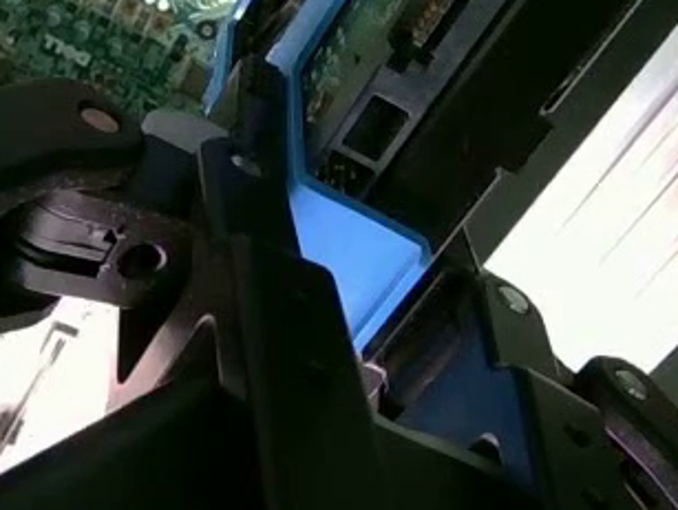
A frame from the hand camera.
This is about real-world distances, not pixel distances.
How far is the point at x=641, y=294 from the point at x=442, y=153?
50.4cm.
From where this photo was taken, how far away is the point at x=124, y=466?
7.4cm.
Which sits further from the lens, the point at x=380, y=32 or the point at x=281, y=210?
The point at x=380, y=32.
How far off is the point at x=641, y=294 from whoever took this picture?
60.2cm.
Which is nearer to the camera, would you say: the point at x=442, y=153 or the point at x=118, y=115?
The point at x=118, y=115.
